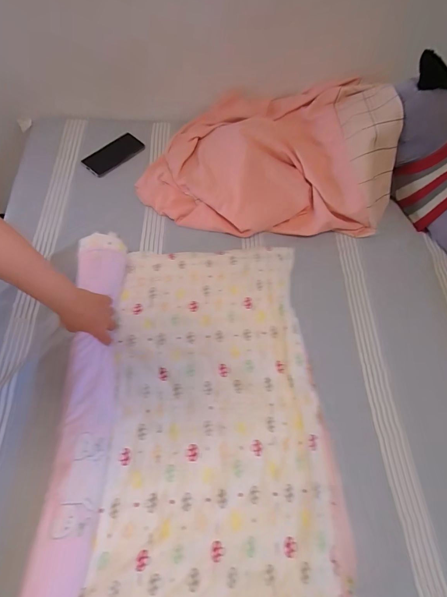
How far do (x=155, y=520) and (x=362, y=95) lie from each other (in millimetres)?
1013

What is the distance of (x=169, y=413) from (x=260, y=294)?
301 millimetres

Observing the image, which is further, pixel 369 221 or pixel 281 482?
pixel 369 221

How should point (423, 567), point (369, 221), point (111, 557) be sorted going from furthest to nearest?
point (369, 221), point (423, 567), point (111, 557)

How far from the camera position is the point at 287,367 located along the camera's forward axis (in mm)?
616

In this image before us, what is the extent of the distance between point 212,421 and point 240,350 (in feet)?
0.46

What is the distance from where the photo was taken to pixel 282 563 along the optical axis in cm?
49.9

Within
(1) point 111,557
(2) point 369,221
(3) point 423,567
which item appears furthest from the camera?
(2) point 369,221

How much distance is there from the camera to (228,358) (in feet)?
2.03

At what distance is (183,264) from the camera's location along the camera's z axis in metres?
0.69

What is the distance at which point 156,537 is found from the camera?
1.626ft

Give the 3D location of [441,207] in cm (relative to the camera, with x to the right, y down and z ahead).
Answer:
(52.0, -21.9, 72.7)

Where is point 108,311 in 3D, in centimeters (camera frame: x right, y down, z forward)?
(-21.6, 2.2, 57.9)

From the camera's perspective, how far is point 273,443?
56.5cm

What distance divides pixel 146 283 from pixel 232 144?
0.41 meters

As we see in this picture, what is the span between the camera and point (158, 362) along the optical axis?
603 mm

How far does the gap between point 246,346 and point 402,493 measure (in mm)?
371

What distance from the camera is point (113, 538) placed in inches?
19.30

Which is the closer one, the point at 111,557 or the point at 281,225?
the point at 111,557

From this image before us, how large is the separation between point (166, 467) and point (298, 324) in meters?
0.36

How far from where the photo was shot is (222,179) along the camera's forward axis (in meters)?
0.73

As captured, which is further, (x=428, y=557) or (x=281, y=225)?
(x=281, y=225)

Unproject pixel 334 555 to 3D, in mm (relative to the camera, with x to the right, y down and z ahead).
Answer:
(176, 404, 512)
